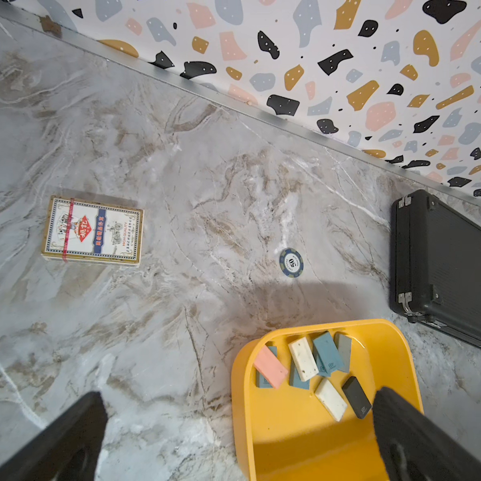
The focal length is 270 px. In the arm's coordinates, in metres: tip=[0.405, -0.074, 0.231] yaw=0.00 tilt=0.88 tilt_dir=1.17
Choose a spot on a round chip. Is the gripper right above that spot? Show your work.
Round chip: pixel (290, 261)
Spot straight below the gripper: (151, 366)
Offset right in the picture: about 0.178 m
Offset up in the picture: about 0.125 m
Picture right, in the arm's axes = (cos(yaw), sin(yaw)) = (cos(0.00), sin(0.00)) = (1.000, 0.000)
Picture up, in the arm's axes = (-sin(yaw), cos(yaw)) = (0.000, 1.000)
Move = offset right * picture right + offset up * picture up = 0.178 * (1.000, 0.000) + 0.125 * (0.000, 1.000) = (0.178, 0.125) m
Target = tip + move = (0.405, -0.074) + (0.178, 0.125) = (0.583, 0.051) m
Distance to move = sqrt(0.178^2 + 0.125^2) = 0.218 m
Lined up (within 0.02 m)? 0.218 >= 0.02, so no
